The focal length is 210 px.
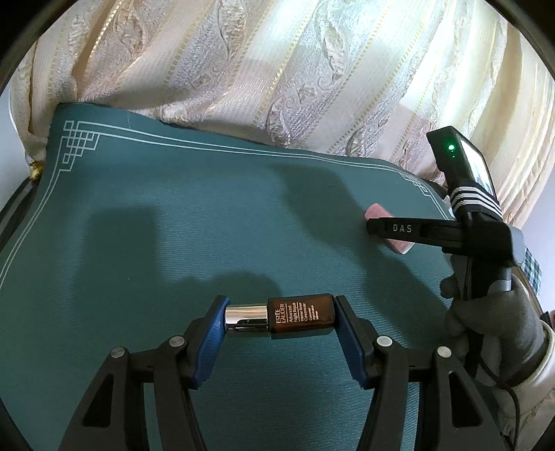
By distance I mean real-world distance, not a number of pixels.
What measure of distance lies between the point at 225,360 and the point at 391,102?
42.8 centimetres

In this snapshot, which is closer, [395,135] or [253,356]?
[253,356]

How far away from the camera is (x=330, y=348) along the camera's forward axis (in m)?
0.14

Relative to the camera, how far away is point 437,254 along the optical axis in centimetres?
24.9

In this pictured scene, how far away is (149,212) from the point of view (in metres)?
0.19

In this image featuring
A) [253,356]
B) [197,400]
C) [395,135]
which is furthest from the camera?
[395,135]

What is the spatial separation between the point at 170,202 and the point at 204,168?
0.08 metres

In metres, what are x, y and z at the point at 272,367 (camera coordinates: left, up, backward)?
(0.005, -0.082, -0.124)

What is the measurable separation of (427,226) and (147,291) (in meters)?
0.22

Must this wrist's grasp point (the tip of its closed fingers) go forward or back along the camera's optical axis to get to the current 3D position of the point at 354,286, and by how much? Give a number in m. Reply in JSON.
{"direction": "forward", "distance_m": 0.054}

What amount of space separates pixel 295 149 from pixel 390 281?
0.29 m

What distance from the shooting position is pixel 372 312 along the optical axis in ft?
0.55

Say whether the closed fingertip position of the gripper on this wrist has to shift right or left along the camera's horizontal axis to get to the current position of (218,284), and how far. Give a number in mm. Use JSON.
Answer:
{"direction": "left", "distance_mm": 48}

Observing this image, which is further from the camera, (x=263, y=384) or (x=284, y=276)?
(x=284, y=276)

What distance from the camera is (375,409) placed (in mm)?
42

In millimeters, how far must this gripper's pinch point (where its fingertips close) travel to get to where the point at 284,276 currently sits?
47

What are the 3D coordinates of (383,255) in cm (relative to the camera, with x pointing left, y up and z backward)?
(-11.6, -1.3, -22.1)

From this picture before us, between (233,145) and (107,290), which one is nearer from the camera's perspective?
(107,290)

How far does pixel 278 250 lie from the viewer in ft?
0.64

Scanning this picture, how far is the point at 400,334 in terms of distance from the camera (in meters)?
0.16

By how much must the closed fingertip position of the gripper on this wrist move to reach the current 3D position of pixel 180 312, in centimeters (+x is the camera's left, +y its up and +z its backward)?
(7.1, -1.4, -0.6)

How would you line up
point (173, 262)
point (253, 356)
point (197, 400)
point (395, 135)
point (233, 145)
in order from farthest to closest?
point (395, 135) → point (233, 145) → point (173, 262) → point (253, 356) → point (197, 400)

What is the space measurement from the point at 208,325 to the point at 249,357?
5.6cm

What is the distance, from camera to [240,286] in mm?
162

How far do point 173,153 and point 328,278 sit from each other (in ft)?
0.92

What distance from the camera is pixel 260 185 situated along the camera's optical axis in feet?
0.86

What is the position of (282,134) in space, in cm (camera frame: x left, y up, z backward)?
(-0.4, 18.0, -31.9)
